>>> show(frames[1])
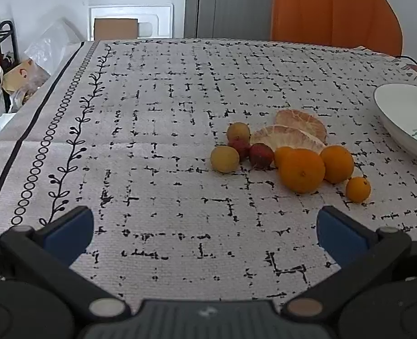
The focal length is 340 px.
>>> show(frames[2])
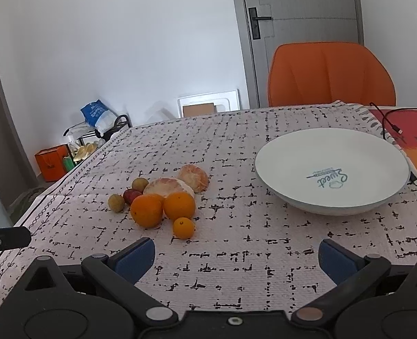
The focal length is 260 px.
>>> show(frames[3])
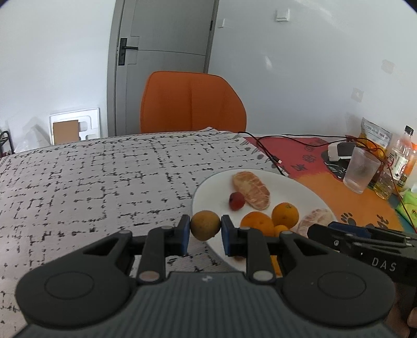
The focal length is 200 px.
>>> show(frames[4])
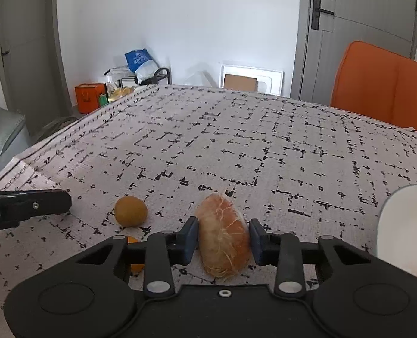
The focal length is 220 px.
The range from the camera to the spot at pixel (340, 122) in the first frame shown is 42.2 cm.
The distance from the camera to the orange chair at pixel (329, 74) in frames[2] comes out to 80.8 cm.
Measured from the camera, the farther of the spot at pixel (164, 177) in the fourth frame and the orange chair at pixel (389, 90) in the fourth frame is the orange chair at pixel (389, 90) in the fourth frame.
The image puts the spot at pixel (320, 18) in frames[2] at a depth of 141.9 cm.
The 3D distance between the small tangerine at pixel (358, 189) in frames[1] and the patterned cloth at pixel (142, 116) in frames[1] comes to 24.9 cm.
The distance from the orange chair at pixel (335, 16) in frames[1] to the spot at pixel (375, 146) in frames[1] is 70.0 cm.
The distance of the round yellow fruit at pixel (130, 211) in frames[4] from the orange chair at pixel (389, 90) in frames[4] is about 74.8 cm.
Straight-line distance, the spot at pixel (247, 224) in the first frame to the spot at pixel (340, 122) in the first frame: 22.7 cm.
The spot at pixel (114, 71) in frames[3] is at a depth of 126.6 cm.
